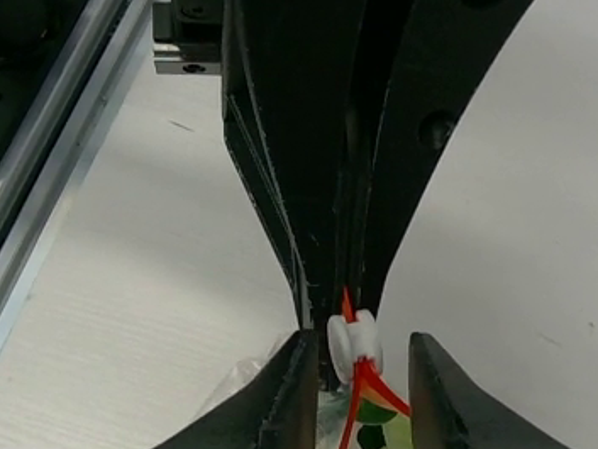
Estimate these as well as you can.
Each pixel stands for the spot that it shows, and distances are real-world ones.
distance the point at (229, 263) and the point at (2, 39)
About 194 millimetres, straight-line.
Depth to the point at (2, 39), please.
Looks like 431 millimetres.
Camera distance of the point at (476, 134)?
It's roughly 453 millimetres from the lens.
Check: the point at (182, 315) nearer than 310 millimetres to camera?
No.
what depth is the point at (588, 21) at
The point at (588, 21) sits about 483 millimetres away.
How far does the point at (229, 263) lie from the point of view of this shot?
Its depth is about 422 millimetres.
